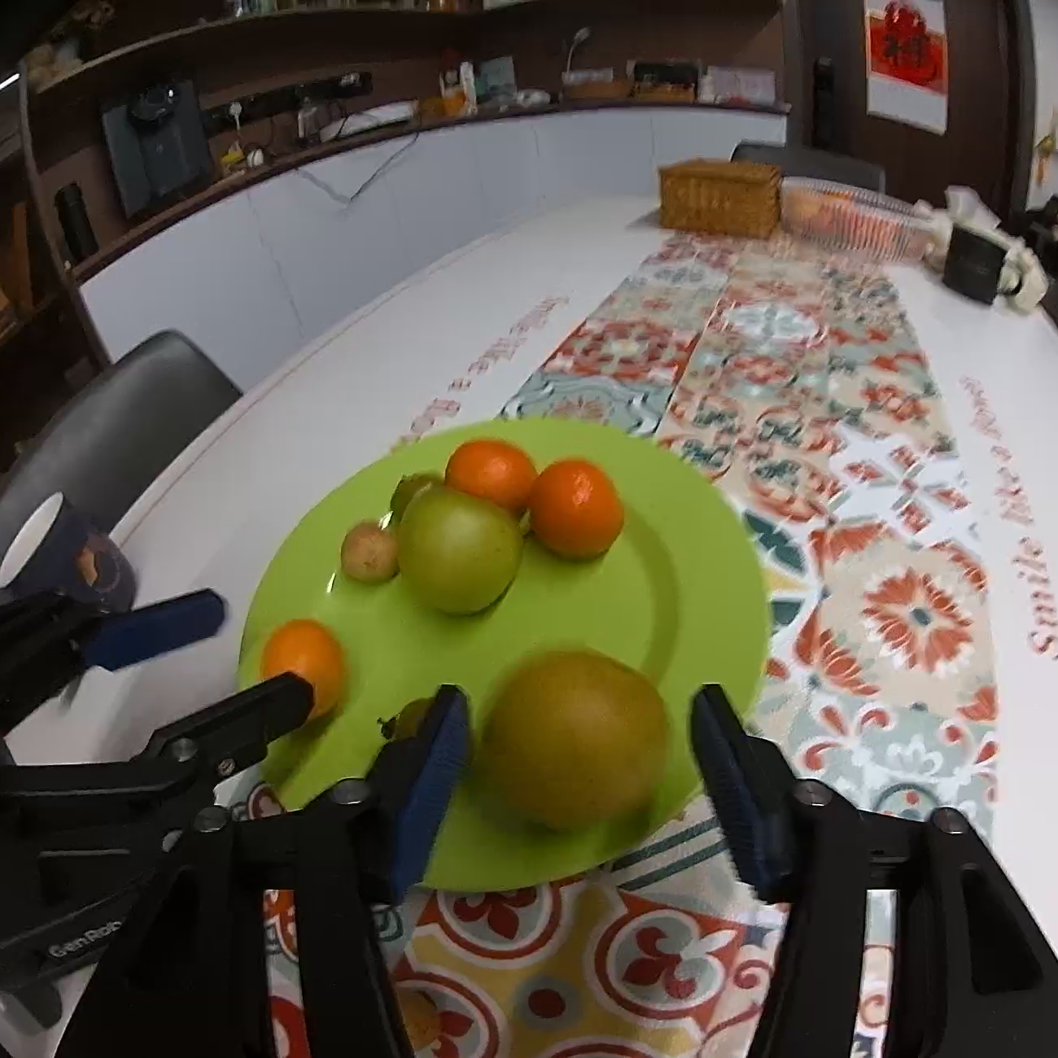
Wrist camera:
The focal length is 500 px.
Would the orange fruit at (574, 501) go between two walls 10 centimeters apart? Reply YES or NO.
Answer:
YES
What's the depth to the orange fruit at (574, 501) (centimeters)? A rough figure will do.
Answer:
Approximately 19 centimeters
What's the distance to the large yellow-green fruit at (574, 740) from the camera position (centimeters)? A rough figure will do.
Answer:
Approximately 10 centimeters
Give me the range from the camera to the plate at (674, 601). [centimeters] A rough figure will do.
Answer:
Approximately 19 centimeters
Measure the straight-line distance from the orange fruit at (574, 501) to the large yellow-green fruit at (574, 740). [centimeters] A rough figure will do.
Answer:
Approximately 11 centimeters
